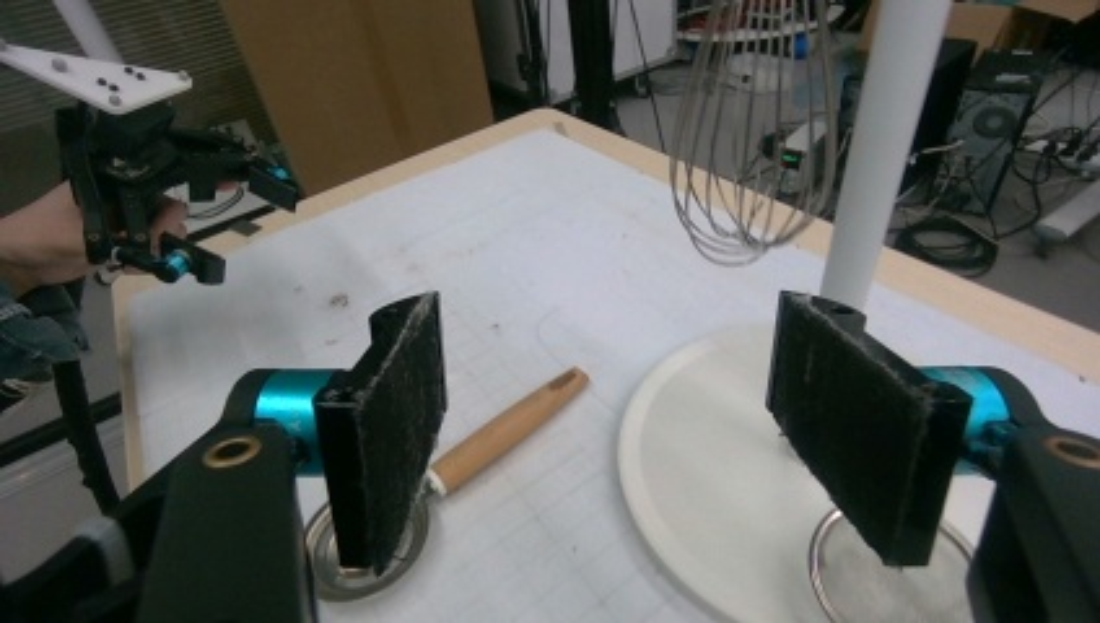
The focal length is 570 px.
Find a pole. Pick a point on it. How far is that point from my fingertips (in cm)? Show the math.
Where the fingertips would meet: pixel (595, 343), depth ≈ 11.2 cm
Pole: pixel (883, 144), depth ≈ 19.3 cm
Forward = object depth − fingertip depth = 19.3 − 11.2 = 8.1 cm
Right of the fingertips ≈ 10.6 cm
Down from the fingertips ≈ -6.4 cm
Distance = √(forward² + right² + down²) = √(8.1² + 10.6² + (-6.4)²) = 14.8 cm
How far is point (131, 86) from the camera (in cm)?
34.4
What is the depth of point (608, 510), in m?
0.314
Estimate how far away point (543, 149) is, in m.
0.688
